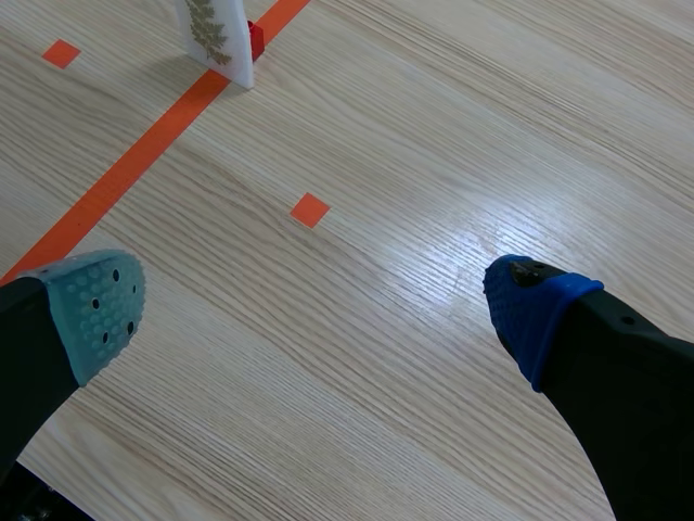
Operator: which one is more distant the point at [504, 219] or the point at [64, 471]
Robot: the point at [504, 219]
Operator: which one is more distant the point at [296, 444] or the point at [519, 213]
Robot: the point at [519, 213]
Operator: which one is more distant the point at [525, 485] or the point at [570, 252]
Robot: the point at [570, 252]
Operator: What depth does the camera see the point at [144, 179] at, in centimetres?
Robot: about 28.2cm
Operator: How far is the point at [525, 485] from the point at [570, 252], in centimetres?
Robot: about 15.8cm
